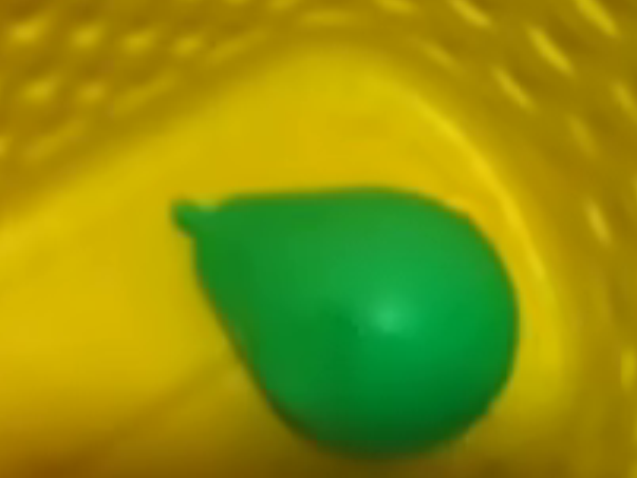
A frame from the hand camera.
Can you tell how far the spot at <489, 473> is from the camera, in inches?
11.8 inches
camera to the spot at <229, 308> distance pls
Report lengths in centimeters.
28.4 centimeters
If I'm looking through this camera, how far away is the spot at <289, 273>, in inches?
10.3 inches
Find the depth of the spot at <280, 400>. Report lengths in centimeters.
27.3 centimeters
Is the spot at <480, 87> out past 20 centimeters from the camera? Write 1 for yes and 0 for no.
1
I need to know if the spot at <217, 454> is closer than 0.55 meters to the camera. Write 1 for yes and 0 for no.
1
